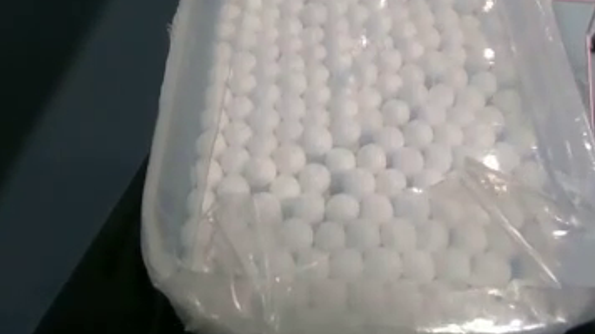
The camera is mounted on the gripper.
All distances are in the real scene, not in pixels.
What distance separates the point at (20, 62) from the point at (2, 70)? 0.7 cm
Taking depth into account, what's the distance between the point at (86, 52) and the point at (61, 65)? 1.1 cm
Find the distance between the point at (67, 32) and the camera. 22.2 cm
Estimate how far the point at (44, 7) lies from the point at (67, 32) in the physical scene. 2.1 cm
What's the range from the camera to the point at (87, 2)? 23.0 cm
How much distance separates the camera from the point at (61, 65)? 21.2 cm
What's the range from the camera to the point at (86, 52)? 21.5 cm
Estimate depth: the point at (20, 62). 21.5 cm
